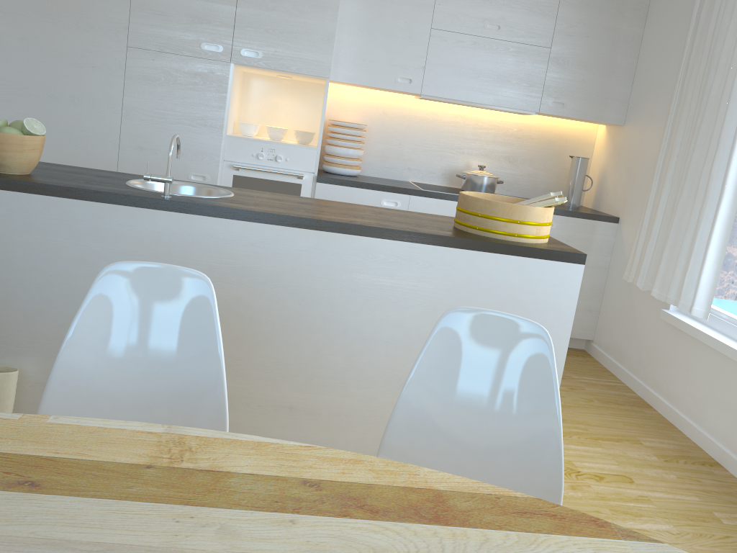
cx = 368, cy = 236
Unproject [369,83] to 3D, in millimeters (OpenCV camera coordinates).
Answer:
(7, -984, 4094)

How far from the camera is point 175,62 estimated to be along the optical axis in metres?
3.78

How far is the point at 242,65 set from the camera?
12.6 ft

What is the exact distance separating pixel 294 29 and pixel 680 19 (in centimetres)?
229

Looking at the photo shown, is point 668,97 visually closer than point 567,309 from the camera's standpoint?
No

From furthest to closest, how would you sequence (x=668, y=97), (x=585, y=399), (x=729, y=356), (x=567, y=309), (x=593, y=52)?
(x=593, y=52), (x=668, y=97), (x=585, y=399), (x=729, y=356), (x=567, y=309)

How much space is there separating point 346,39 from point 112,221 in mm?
2350

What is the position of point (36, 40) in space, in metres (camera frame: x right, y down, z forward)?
(-1.93, -1.13, 3.70)

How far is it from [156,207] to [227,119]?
6.05ft

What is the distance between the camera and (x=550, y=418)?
4.73ft

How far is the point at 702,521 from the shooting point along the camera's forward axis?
2433mm

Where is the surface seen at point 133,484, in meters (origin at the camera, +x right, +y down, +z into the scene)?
(-0.34, 0.36, 0.92)

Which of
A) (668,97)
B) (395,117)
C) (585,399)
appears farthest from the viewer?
(395,117)

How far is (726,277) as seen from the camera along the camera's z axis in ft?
10.6

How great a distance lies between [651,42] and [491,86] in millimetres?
1041

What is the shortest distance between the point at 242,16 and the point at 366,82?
33.9 inches

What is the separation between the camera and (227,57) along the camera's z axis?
12.5 feet

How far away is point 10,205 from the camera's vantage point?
2111 millimetres

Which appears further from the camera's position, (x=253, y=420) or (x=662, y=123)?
(x=662, y=123)

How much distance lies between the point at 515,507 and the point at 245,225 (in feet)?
4.69

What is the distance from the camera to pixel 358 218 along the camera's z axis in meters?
2.37

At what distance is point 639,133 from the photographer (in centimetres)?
408

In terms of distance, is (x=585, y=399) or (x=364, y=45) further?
(x=364, y=45)
